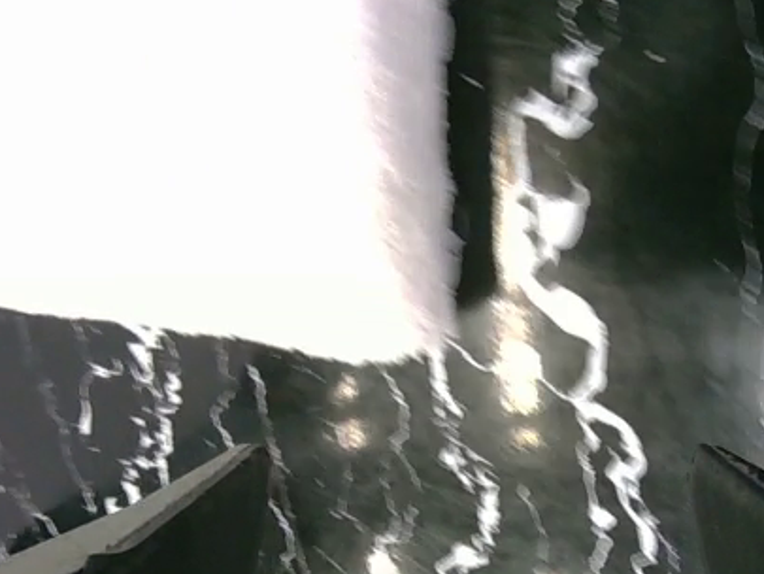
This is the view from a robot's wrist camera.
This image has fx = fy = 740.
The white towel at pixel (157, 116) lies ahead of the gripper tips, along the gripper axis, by 12.1 cm.
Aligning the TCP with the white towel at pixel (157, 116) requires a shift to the left.
